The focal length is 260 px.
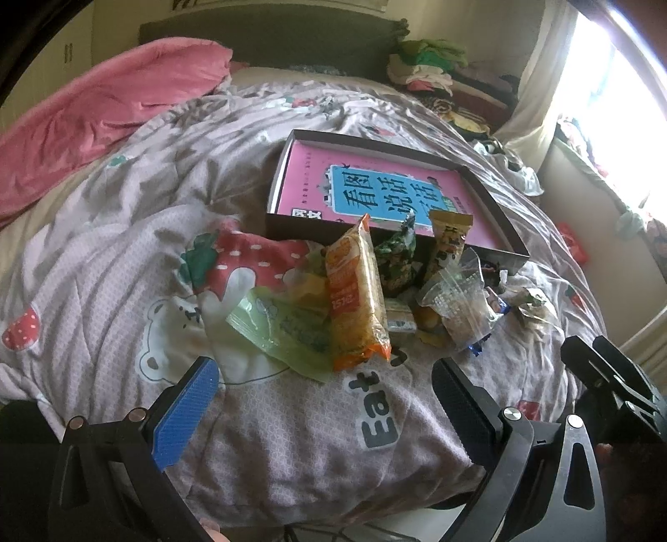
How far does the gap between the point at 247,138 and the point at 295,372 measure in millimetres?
327

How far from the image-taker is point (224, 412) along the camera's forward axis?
5.36 inches

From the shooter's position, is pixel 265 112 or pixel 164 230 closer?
pixel 164 230

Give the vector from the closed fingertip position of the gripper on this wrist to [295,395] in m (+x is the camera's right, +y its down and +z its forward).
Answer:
(-0.020, 0.034, 0.022)

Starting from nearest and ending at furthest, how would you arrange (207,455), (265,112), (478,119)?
(207,455), (265,112), (478,119)

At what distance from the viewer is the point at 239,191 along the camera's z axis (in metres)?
0.258

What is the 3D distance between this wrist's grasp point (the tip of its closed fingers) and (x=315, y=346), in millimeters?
43

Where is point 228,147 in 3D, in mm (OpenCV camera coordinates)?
(-135, -187, 294)

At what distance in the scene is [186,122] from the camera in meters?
0.398

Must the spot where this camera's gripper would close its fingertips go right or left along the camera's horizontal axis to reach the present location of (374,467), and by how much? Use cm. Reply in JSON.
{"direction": "right", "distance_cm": 3.0}

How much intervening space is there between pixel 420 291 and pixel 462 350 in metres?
0.059

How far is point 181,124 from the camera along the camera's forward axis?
39.1 centimetres

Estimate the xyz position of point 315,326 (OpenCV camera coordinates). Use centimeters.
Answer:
(-0.9, 2.9, 17.9)

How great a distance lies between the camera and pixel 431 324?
0.196m

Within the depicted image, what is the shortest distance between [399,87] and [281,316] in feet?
6.106

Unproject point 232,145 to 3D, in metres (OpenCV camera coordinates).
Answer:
(-0.132, -0.193, 0.300)

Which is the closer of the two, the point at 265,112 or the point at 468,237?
the point at 468,237

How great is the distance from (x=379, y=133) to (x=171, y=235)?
475 mm

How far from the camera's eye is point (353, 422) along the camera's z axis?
0.488 feet

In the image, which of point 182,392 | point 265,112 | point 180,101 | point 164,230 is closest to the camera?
point 182,392

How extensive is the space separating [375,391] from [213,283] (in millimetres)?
140

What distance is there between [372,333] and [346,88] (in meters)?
0.979

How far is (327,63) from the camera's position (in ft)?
4.523

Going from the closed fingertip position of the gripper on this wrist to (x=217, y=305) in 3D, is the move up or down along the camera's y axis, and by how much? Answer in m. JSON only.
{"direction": "up", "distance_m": 0.021}

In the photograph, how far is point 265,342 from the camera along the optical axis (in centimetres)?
16.3

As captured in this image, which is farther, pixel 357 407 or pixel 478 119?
pixel 478 119

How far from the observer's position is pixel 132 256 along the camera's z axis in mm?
179
